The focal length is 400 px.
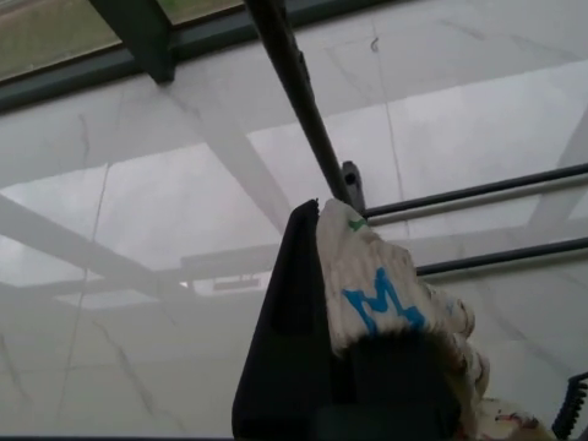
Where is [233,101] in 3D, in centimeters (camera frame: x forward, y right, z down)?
(108.2, -16.8, -32.7)

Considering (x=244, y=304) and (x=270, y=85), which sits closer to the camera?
(x=244, y=304)

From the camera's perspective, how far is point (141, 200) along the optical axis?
1028mm

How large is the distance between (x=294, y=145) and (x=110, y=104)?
0.632 meters

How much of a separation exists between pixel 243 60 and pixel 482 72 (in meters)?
0.627

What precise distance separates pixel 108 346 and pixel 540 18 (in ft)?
4.106

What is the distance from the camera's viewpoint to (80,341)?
913 millimetres

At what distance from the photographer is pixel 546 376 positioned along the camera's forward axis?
66.1cm

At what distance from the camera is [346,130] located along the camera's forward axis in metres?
0.954

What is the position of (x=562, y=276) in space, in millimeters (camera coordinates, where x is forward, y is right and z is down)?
(715, 477, 99)

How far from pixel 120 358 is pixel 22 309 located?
34.3 centimetres

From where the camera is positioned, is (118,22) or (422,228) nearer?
(422,228)

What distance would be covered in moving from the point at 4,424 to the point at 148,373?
0.379m

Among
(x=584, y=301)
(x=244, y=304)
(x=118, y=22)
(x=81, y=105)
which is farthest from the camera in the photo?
(x=81, y=105)

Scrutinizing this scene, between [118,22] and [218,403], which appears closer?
[218,403]

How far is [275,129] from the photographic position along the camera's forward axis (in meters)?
1.009

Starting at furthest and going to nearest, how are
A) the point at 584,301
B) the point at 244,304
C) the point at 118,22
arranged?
1. the point at 118,22
2. the point at 244,304
3. the point at 584,301

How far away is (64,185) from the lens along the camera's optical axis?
3.682ft

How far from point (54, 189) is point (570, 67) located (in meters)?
1.336

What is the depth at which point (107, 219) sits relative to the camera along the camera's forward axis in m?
1.033

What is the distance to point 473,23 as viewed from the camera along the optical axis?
979 millimetres

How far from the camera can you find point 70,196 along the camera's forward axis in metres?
1.099

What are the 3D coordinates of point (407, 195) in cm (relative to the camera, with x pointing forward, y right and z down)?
(85.2, 23.8, -5.4)
